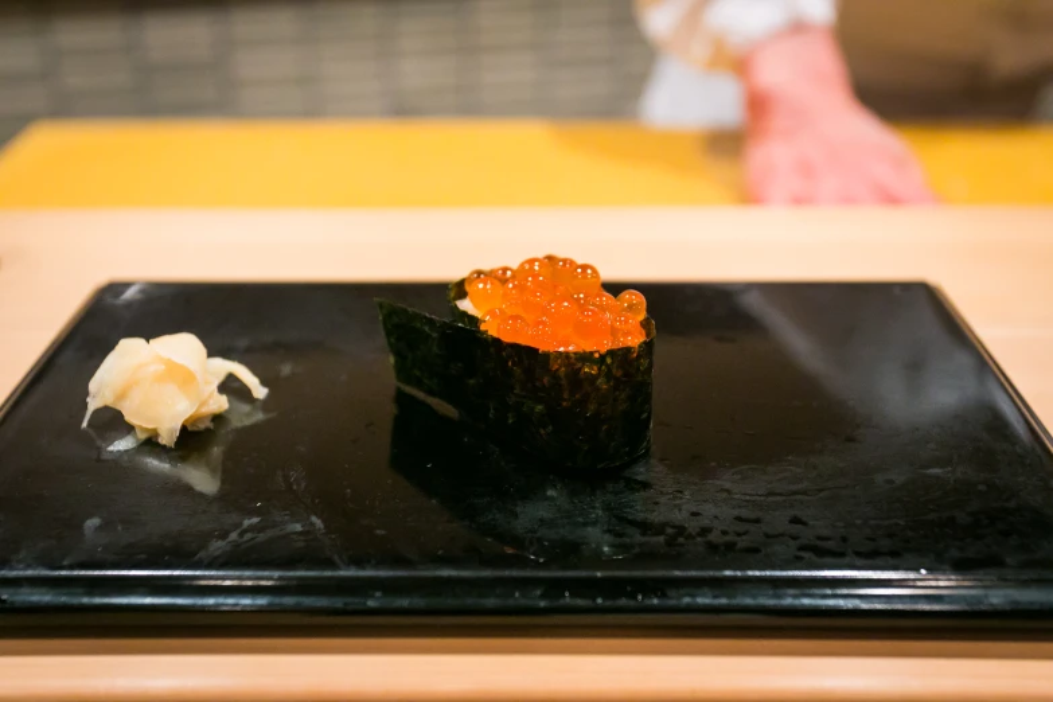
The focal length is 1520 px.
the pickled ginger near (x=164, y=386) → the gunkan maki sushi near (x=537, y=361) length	8 cm
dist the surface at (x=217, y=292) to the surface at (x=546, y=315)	11 cm
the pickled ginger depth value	32 cm
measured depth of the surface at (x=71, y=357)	35 cm
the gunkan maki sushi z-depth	31 cm
